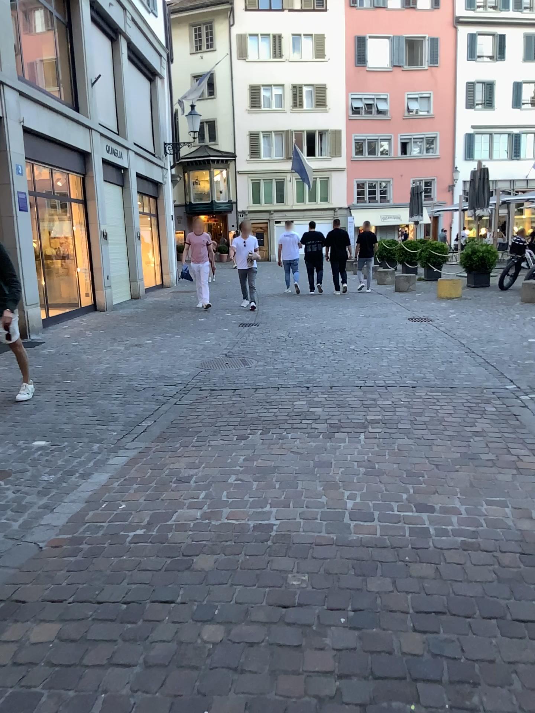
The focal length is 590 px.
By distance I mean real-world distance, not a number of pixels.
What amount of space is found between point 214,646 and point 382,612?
1.89 ft

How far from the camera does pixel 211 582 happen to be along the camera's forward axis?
2.26 m

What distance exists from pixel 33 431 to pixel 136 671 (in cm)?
290

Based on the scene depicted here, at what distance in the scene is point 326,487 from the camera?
10.2 ft

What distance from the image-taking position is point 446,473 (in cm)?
322

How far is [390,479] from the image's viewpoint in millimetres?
3168

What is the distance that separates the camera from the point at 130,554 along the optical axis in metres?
2.52

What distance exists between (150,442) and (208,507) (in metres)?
1.19

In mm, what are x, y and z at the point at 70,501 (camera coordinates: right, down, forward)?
(-1045, 812, 3143)

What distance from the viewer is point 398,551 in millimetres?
2416

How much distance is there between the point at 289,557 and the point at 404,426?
74.9 inches

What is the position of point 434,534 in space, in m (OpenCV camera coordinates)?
(0.72, 0.80, 2.54)

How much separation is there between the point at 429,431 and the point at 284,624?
7.37 feet

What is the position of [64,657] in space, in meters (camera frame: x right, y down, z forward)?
(-0.65, 0.99, 1.90)

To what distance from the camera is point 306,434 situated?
4.00 m

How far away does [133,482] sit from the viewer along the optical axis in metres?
3.35

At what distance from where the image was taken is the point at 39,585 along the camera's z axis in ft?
7.70
